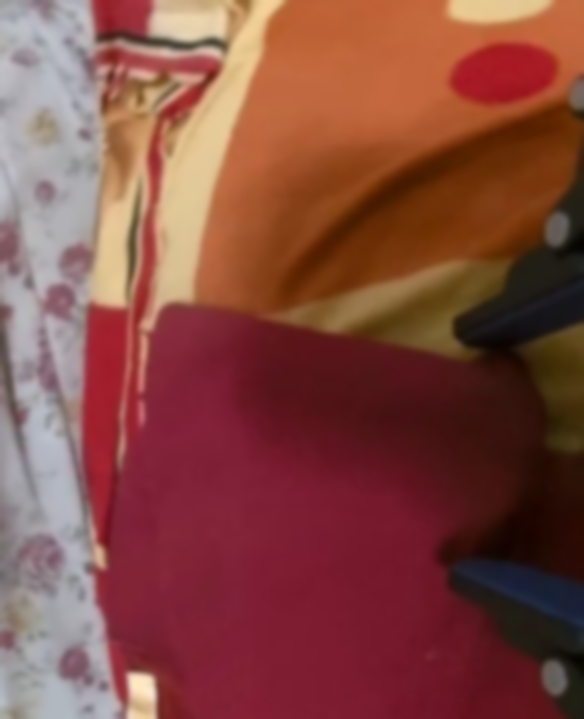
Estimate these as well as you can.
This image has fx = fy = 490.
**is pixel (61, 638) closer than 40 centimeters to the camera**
Yes.

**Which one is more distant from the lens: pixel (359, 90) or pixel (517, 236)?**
Probably pixel (359, 90).

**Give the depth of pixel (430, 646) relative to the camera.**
Pixel (430, 646) sits about 11.6 centimeters away.

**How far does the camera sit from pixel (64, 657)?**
Maybe 24.0 centimeters.

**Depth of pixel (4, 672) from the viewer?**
Around 21.1 centimeters.

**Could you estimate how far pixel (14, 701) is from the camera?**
Maybe 21.1 centimeters.

